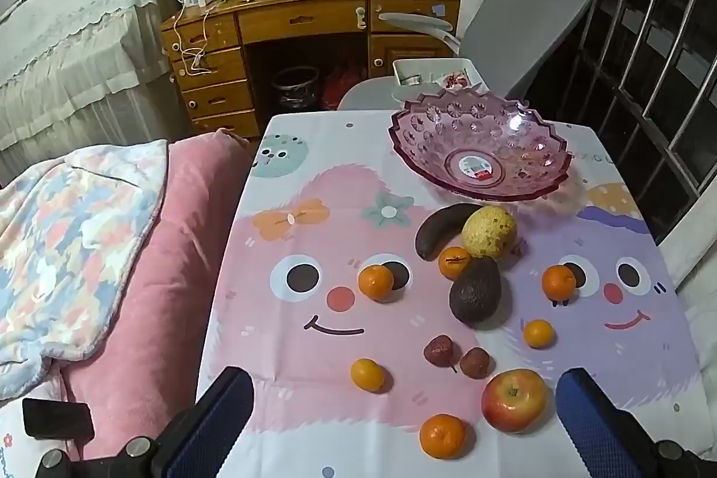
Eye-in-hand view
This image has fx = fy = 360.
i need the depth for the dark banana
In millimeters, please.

459 mm

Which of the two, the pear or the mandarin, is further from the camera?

the pear

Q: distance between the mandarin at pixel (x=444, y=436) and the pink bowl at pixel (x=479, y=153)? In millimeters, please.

449 mm

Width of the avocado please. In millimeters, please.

55 mm

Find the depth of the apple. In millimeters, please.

317 mm

